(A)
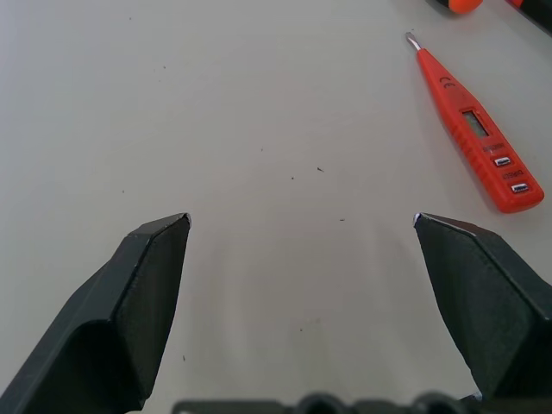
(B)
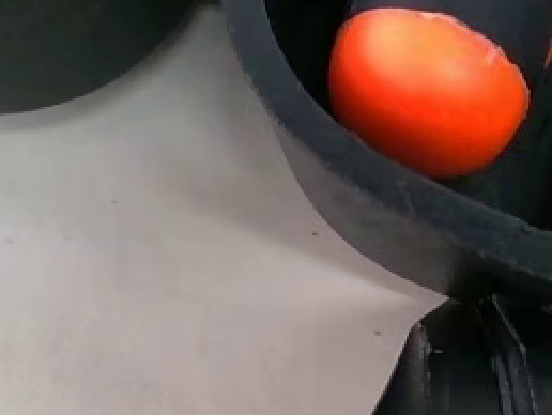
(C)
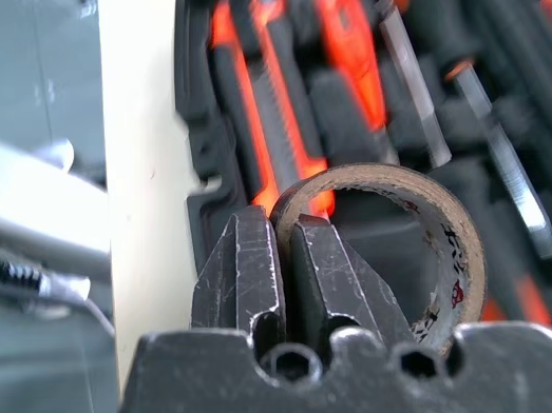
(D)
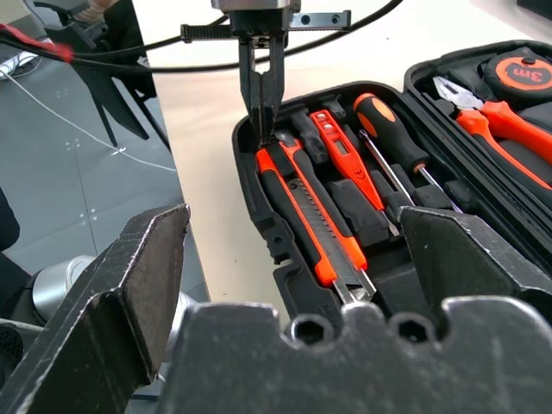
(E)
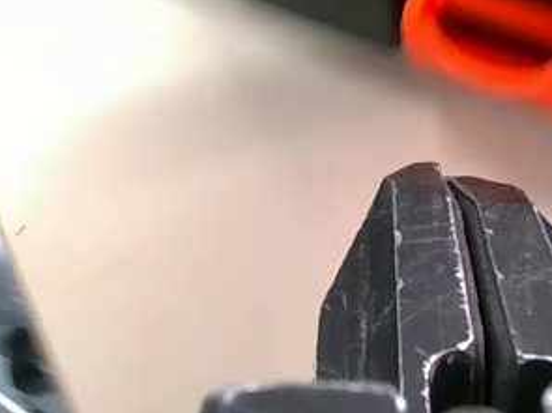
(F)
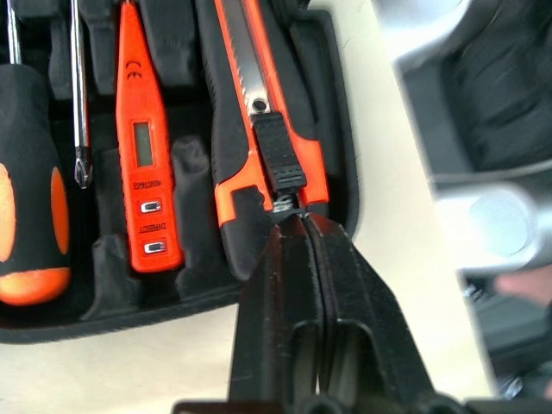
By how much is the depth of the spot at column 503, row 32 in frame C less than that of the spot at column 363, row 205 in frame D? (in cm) 3.8
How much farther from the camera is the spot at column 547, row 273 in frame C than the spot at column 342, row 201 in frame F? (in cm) 2.5
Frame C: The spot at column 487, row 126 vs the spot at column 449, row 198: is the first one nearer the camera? No
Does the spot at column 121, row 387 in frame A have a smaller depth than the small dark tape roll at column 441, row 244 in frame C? Yes
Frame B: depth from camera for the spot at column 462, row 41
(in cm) 8.3
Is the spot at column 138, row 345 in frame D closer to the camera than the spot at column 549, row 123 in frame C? Yes
